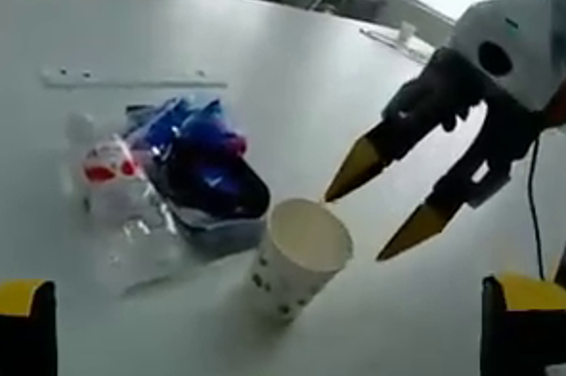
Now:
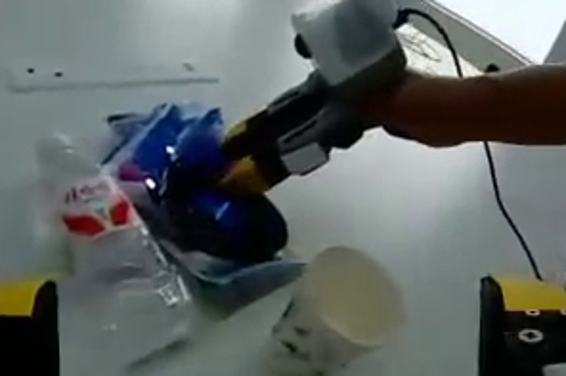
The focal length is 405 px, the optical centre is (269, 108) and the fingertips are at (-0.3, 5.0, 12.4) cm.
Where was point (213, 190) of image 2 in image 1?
[207, 161]
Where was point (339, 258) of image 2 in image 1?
[297, 206]
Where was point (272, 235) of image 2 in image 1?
[255, 198]
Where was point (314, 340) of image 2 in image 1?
[273, 272]
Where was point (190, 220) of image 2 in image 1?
[186, 183]
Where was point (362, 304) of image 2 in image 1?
[315, 240]
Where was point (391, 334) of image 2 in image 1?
[338, 265]
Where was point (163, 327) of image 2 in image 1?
[158, 261]
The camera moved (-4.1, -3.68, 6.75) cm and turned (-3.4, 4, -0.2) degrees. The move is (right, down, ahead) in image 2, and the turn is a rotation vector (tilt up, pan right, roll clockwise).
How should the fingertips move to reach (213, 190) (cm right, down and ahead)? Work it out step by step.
Same point in image 1: (207, 161)
Lens distortion: small
Corrected for the turn = (207, 161) rotated by (3.4, -4, 0.2) degrees = (178, 137)
Parallax in y = 137 - 190 = -53 px
Pixels from centre = 137 - 108 = 29 px
Depth = (focal length * move down - pixels from centre * move ahead) / parallax = (405 * (-3.68) - 29 * 6.75) / (-53) = (-1490.4 - 195.75) / (-53) = -1686.15 / (-53) = 31.8 cm
Right of the camera ~ -4.5 cm
Down from the camera ~ 6.6 cm
From the fingertips = (right, down, depth) - fingertips = (-4.5, 6.6, 31.8) - (-0.3, 5.0, 12.4) = (-4.2, 1.6, 19.4) cm
Would closing now pinch that exact spot? no
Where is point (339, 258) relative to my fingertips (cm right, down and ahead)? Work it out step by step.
Same point in image 1: (297, 206)
Lens distortion: too large to triangulate
Estimated depth ~ 23.6 cm
Right of the camera ~ 4.4 cm
Down from the camera ~ 9.3 cm
From the fingertips = (right, down, depth) - fingertips = (4.4, 9.3, 23.6) - (-0.3, 5.0, 12.4) = (4.7, 4.3, 11.2) cm
Would closing now pinch that exact spot? no
